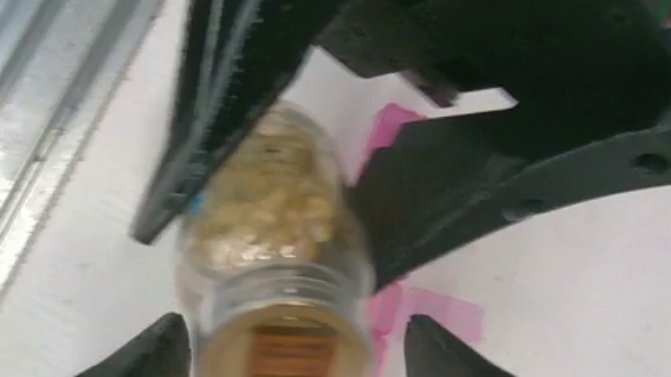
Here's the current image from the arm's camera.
### Let me know the depth of the small bottle.
5.1 in

### My fingers vs the small bottle: how far apart, left to right?
Left 0.2 in

